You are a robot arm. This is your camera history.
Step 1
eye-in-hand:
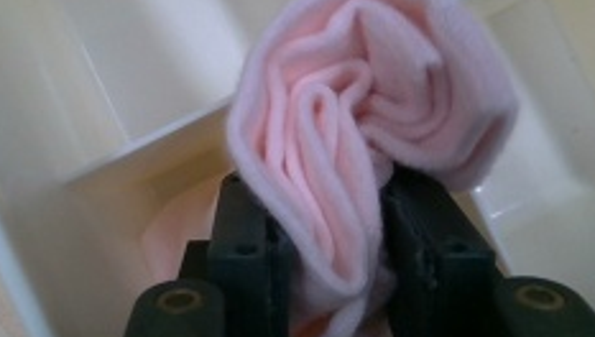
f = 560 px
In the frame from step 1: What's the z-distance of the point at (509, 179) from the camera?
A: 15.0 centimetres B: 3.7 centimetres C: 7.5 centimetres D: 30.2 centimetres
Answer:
A
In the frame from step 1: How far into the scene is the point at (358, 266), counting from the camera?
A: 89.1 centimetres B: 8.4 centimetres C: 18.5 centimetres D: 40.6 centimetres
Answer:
B
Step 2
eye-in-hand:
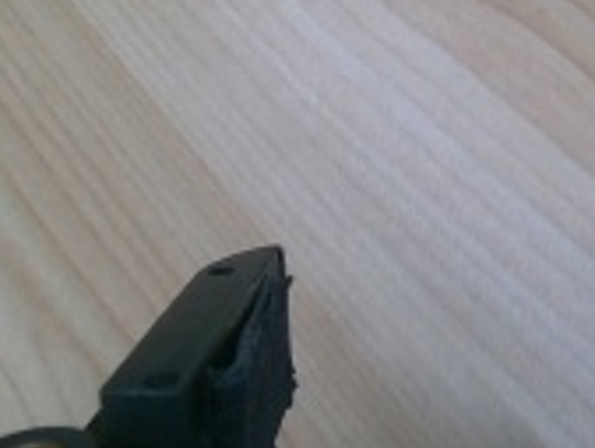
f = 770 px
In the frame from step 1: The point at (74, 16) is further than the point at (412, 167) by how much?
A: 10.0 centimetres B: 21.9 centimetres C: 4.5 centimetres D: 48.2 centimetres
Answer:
C
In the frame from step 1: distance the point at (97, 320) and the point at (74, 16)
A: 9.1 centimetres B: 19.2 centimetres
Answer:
A
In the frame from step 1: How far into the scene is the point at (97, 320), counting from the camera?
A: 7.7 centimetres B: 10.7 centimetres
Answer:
A
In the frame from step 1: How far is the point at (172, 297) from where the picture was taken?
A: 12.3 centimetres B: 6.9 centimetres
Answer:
B
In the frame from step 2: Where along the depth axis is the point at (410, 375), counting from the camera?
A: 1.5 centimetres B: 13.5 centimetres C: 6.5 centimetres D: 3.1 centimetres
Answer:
B
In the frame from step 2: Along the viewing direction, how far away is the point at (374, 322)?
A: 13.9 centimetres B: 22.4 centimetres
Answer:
A
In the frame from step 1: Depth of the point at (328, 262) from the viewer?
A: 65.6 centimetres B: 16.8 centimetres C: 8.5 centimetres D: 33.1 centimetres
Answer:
C
